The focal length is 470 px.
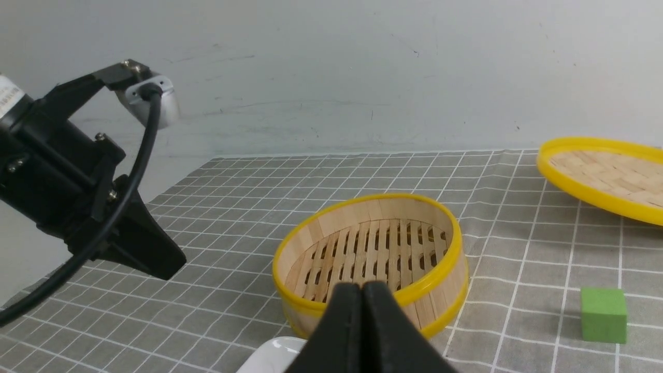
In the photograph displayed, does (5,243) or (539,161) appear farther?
(5,243)

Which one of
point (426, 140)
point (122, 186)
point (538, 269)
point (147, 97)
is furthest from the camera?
point (426, 140)

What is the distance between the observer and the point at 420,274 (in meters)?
0.53

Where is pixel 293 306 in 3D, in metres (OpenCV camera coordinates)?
(-0.051, 0.117, 0.494)

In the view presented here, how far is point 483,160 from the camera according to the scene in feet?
2.68

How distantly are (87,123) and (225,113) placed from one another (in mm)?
392

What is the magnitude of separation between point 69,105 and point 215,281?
42.4 cm

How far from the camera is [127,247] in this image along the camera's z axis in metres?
0.33

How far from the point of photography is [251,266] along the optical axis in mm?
691

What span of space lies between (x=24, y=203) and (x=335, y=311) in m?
0.27

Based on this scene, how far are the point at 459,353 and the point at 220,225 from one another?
0.52 m

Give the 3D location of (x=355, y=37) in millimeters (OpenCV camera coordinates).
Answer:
(25, -294, 874)

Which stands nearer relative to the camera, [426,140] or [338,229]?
[338,229]

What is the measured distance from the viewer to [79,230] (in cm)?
27.3

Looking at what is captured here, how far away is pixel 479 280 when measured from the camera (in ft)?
1.79

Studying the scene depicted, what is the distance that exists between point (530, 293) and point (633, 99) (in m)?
0.39

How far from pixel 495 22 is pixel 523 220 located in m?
0.33

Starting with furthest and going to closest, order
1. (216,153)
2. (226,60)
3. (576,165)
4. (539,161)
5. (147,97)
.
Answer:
1. (216,153)
2. (226,60)
3. (576,165)
4. (539,161)
5. (147,97)

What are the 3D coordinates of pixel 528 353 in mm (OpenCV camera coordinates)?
(175, 148, 442)

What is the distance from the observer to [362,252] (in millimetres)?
607

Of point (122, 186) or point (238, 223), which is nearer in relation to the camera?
point (122, 186)

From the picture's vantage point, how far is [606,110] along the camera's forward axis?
0.73 metres

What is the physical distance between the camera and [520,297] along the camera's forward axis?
50.8cm
